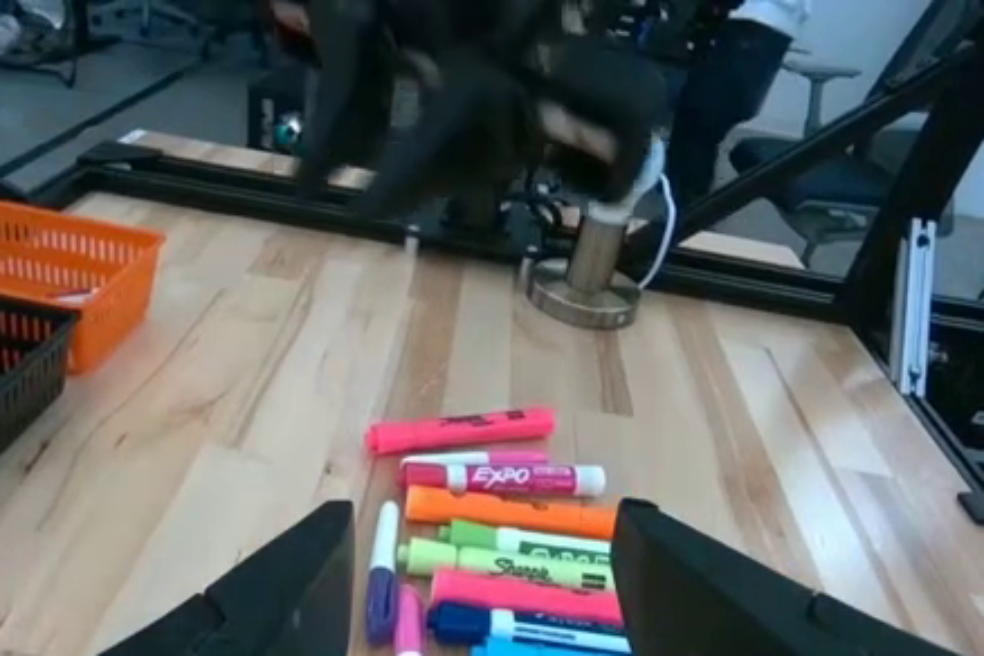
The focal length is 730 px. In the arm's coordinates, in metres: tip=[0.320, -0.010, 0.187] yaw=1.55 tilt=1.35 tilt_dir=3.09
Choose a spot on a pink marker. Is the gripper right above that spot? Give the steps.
Pink marker: pixel (499, 479)
Spot straight below the gripper: below the picture
Gap right in the picture ≈ 0.050 m
Gap up in the picture ≈ 0.238 m
Picture right, in the arm's axes = (cos(yaw), sin(yaw)) = (cos(1.55), sin(1.55)) = (0.021, 1.000)
Picture up, in the arm's axes = (-sin(yaw), cos(yaw)) = (-1.000, 0.021)
Move = gap right × picture right + gap up × picture up = 0.050 × (0.021, 1.000) + 0.238 × (-1.000, 0.021) = (-0.237, 0.055) m
Target = tip + move = (0.320, -0.010) + (-0.237, 0.055) = (0.083, 0.045) m
Distance to move = √((-0.237)² + 0.055²) = 0.243 m
Lined up (within 0.02 m)? 0.243 ≥ 0.02, so no
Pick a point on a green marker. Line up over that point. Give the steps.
Green marker: pixel (425, 553)
Spot straight below the gripper: below the picture
Gap right in the picture ≈ 0.009 m
Gap up in the picture ≈ 0.179 m
Picture right, in the arm's axes = (cos(yaw), sin(yaw)) = (cos(1.55), sin(1.55)) = (0.021, 1.000)
Picture up, in the arm's axes = (-sin(yaw), cos(yaw)) = (-1.000, 0.021)
Move = gap right × picture right + gap up × picture up = 0.009 × (0.021, 1.000) + 0.179 × (-1.000, 0.021) = (-0.179, 0.013) m
Target = tip + move = (0.320, -0.010) + (-0.179, 0.013) = (0.141, 0.003) m
Distance to move = √((-0.179)² + 0.013²) = 0.179 m
Lined up before the move (within 0.02 m)? 0.179 ≥ 0.02, so no
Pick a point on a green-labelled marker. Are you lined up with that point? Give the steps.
Green-labelled marker: pixel (470, 535)
Spot straight below the gripper: below the picture
Gap right in the picture ≈ 0.032 m
Gap up in the picture ≈ 0.194 m
Picture right, in the arm's axes = (cos(yaw), sin(yaw)) = (cos(1.55), sin(1.55)) = (0.021, 1.000)
Picture up, in the arm's axes = (-sin(yaw), cos(yaw)) = (-1.000, 0.021)
Move = gap right × picture right + gap up × picture up = 0.032 × (0.021, 1.000) + 0.194 × (-1.000, 0.021) = (-0.193, 0.036) m
Target = tip + move = (0.320, -0.010) + (-0.193, 0.036) = (0.127, 0.026) m
Distance to move = √((-0.193)² + 0.036²) = 0.196 m
Lined up (within 0.02 m)? 0.196 ≥ 0.02, so no
